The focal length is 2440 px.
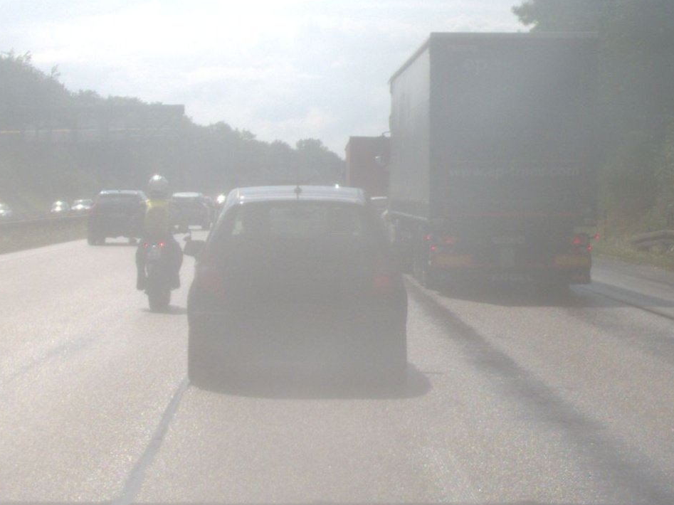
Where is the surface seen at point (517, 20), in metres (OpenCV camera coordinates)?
(2.72, -3.48, 36.69)

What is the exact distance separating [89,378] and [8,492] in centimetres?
733

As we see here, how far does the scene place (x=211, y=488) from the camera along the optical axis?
41.4ft

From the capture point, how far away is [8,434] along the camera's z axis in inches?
586

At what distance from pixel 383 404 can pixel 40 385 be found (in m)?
2.92

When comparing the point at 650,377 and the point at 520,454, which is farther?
the point at 650,377

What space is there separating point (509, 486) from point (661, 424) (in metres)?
3.59

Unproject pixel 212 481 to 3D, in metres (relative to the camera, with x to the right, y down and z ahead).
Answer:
(-0.65, 1.19, 12.77)

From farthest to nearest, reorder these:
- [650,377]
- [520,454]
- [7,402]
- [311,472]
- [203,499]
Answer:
[650,377], [7,402], [520,454], [311,472], [203,499]

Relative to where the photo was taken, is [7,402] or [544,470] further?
[7,402]

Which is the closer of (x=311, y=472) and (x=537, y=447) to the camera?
(x=311, y=472)

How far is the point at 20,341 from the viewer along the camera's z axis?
24888 millimetres

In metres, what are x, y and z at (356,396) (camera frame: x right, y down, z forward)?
(0.15, 1.09, 18.63)

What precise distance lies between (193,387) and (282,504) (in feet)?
21.4

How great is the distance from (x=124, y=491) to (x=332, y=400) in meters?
6.08

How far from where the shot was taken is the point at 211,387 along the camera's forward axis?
61.6 ft

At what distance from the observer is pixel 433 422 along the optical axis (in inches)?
631

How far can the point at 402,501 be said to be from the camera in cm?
1220

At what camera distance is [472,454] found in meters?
14.1

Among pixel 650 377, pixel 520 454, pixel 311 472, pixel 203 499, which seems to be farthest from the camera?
pixel 650 377

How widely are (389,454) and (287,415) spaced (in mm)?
2507

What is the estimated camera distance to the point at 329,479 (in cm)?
1266

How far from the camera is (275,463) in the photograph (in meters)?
13.9
